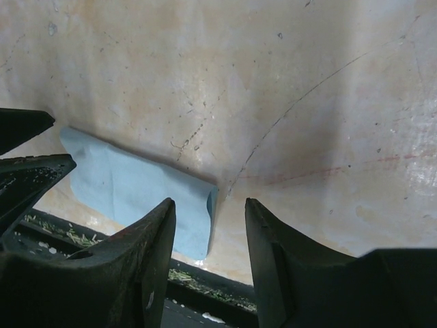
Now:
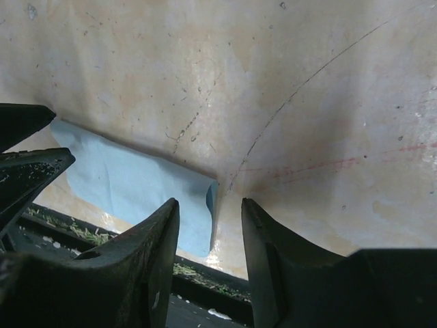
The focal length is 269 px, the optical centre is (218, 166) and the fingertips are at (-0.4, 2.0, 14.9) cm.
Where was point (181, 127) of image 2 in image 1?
[185, 137]
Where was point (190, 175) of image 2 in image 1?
[192, 181]
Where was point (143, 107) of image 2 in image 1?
[151, 118]
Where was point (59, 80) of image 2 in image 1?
[72, 90]
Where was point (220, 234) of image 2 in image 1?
[217, 237]
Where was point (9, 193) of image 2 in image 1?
[14, 195]
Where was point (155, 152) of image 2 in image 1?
[160, 159]
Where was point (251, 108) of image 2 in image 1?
[250, 122]
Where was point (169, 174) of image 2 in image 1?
[172, 180]
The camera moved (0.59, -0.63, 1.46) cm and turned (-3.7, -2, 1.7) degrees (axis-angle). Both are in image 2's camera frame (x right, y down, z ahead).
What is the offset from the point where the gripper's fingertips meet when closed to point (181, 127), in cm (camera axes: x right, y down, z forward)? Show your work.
Same point in image 1: (185, 137)
Lens distortion: small
With the camera's turn undone = (185, 137) rotated by (3.7, 2, -1.7) degrees = (193, 120)
Parallax in x = 193 − 181 = 12 px
Pixels from centre = 193 − 218 = -25 px
Depth = (focal length × move right − pixels from centre × move ahead) / parallax = (269 × 0.59 − (-25) × 1.46) / 12 = (158.71 − (-36.5)) / 12 = 195.21 / 12 = 16.3 cm
Right of the camera = (x − centre x) × depth / focal length = (181 − 218) × 16.3 / 269 = -2.2 cm
Down from the camera = (y − centre y) × depth / focal length = (127 − 166) × 16.3 / 269 = -2.4 cm
Offset = (right, down, depth) − fingertips = (-2.2, -2.4, 16.3) − (-0.4, 2.0, 14.9) = (-1.8, -4.4, 1.4) cm
If I closed now, would that point be between the fingertips? no
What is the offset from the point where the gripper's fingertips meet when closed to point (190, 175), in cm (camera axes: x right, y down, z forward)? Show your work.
Same point in image 1: (192, 181)
Lens distortion: small
With the camera's turn undone = (192, 181) rotated by (3.7, 2, -1.7) degrees = (202, 164)
Parallax in x = 202 − 190 = 12 px
Pixels from centre = 202 − 218 = -16 px
Depth = (focal length × move right − pixels from centre × move ahead) / parallax = (269 × 0.59 − (-16) × 1.46) / 12 = (158.71 − (-23.36)) / 12 = 182.07 / 12 = 15.2 cm
Right of the camera = (x − centre x) × depth / focal length = (190 − 218) × 15.2 / 269 = -1.6 cm
Down from the camera = (y − centre y) × depth / focal length = (175 − 166) × 15.2 / 269 = 0.5 cm
Offset = (right, down, depth) − fingertips = (-1.6, 0.5, 15.2) − (-0.4, 2.0, 14.9) = (-1.2, -1.5, 0.3) cm
If I closed now, would that point be between the fingertips? maybe
